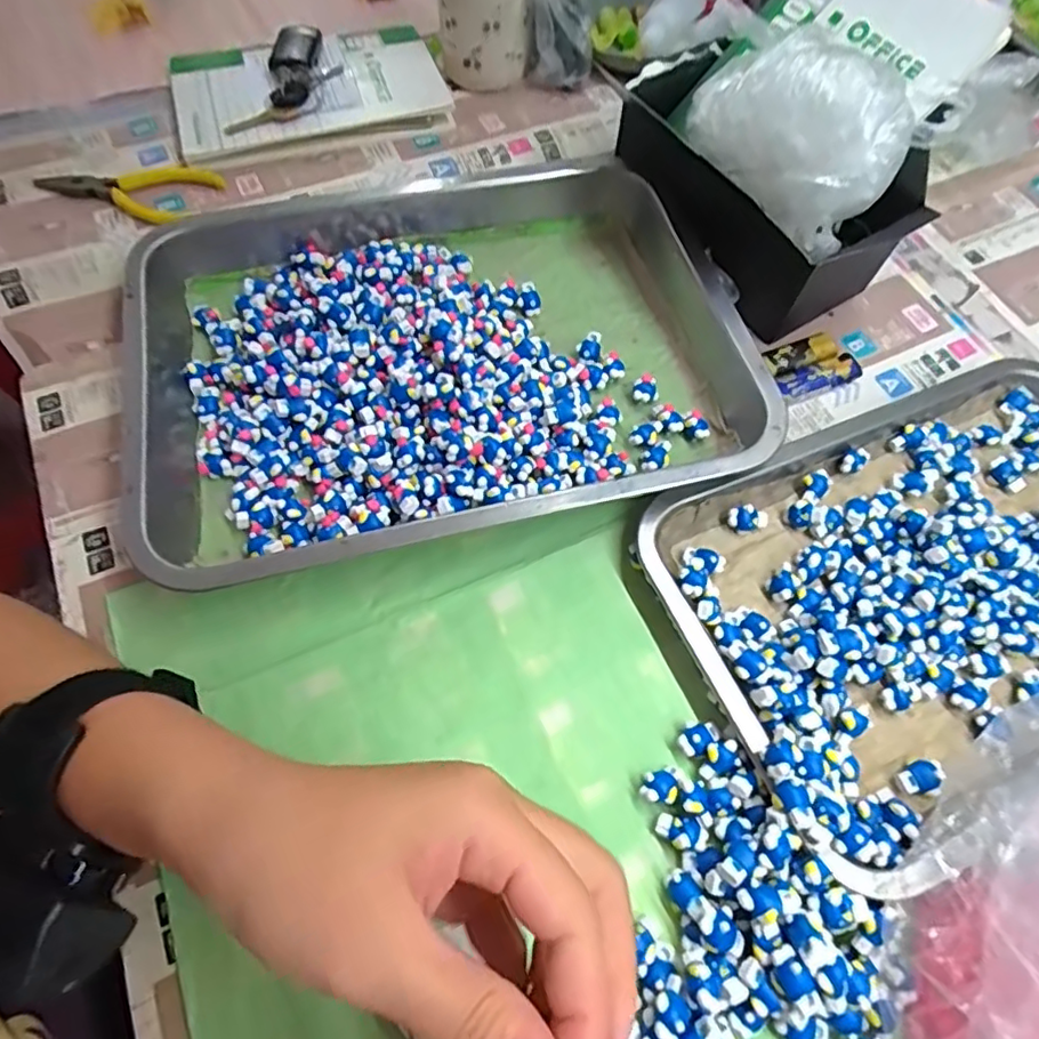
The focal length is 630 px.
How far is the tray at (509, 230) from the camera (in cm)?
39.1
